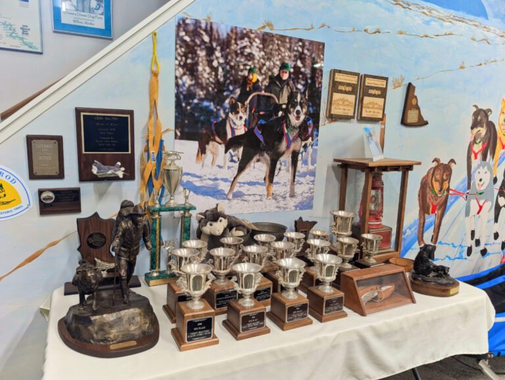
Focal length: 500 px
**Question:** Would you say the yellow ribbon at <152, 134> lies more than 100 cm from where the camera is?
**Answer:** Yes.

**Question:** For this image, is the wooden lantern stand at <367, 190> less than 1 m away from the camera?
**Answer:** No.

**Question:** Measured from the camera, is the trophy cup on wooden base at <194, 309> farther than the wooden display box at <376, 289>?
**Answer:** No.

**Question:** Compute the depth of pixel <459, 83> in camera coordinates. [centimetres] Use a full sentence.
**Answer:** Pixel <459, 83> sits 316.7 cm from the camera.

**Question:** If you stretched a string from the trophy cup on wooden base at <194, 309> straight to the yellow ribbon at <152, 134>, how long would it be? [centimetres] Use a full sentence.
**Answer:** The direct distance between the trophy cup on wooden base at <194, 309> and the yellow ribbon at <152, 134> works out to 84.3 cm.

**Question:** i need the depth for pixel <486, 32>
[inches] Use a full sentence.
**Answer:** From the lens, pixel <486, 32> is about 127.6 in away.

